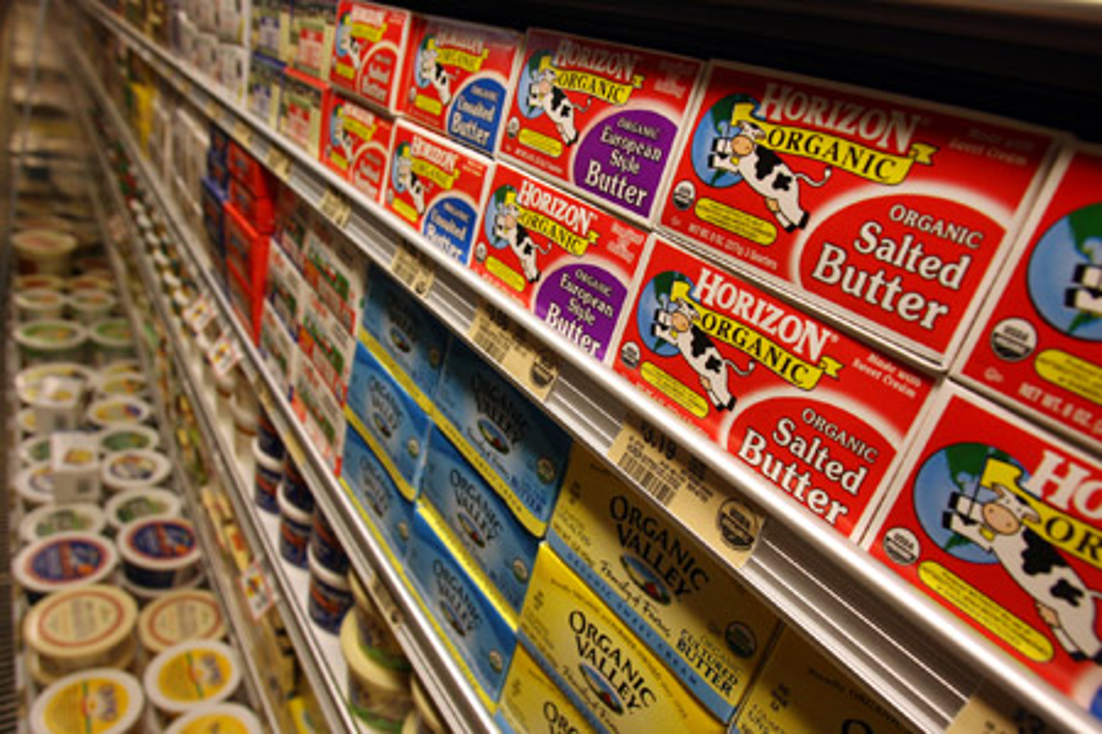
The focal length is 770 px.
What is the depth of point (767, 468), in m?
0.250
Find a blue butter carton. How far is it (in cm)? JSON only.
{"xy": [461, 610], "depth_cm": 42.0}
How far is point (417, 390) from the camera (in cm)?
44.6
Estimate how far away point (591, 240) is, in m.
0.307
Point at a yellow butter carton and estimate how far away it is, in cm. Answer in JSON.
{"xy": [662, 583], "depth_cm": 29.8}
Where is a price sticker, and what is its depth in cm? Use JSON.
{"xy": [686, 490], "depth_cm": 26.1}
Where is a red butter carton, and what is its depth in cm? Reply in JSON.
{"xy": [858, 199], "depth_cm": 22.5}
